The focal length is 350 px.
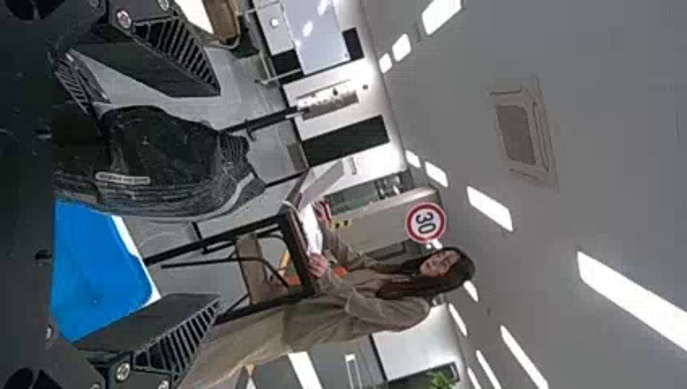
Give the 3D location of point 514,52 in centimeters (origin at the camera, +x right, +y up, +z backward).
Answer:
(148.6, 126.2, -314.2)

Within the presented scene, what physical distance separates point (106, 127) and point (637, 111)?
274.6 centimetres

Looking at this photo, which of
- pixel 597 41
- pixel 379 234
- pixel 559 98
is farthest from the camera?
pixel 379 234

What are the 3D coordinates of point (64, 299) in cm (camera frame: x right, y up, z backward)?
(-42.6, -15.9, -52.1)

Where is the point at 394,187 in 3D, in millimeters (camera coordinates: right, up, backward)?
(968, 121, -7514)

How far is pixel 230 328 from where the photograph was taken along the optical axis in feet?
4.957

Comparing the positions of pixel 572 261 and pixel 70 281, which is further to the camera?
pixel 572 261

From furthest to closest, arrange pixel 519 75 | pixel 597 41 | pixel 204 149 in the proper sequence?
pixel 519 75
pixel 597 41
pixel 204 149

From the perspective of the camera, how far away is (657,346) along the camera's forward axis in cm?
245.1

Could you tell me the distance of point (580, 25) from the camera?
234.2cm

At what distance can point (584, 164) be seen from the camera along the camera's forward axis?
2.721 metres

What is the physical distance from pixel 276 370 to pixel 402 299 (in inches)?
82.04

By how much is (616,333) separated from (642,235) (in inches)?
42.54

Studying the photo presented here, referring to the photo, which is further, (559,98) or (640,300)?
(559,98)

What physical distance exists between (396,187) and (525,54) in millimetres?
4666

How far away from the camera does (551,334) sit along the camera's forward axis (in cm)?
406.2

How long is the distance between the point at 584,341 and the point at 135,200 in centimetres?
432.2

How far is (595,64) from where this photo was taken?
2328 mm

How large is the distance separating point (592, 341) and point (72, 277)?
407.2cm

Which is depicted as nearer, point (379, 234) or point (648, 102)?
point (648, 102)

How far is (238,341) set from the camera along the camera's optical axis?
147.6 centimetres

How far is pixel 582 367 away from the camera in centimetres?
360.4

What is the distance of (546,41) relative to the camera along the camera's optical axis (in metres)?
2.707
